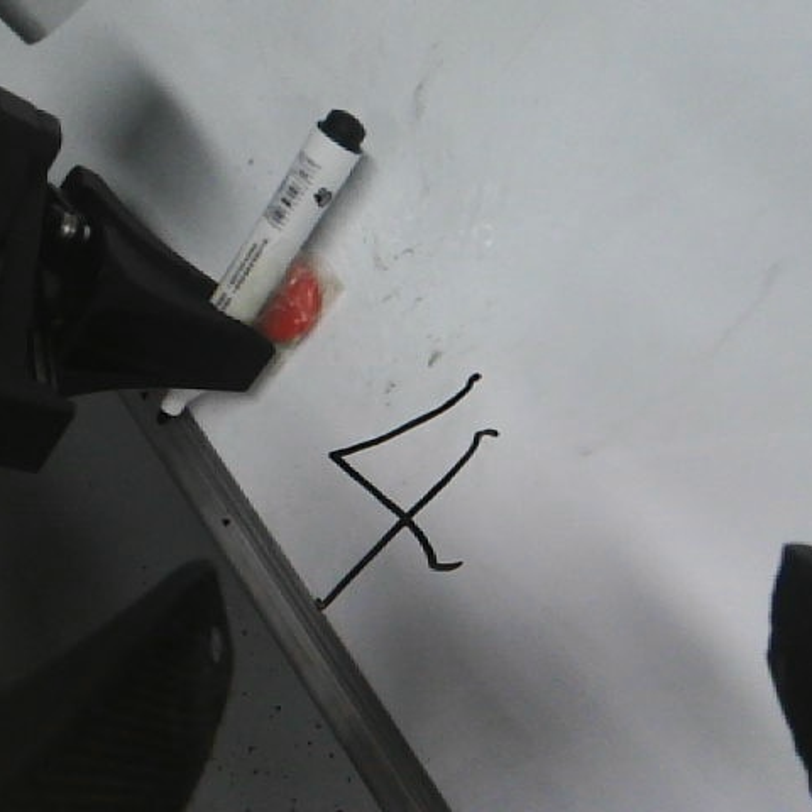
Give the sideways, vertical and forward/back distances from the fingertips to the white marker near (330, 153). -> left by 0.052 meters, up by 0.049 meters, forward by 0.167 meters
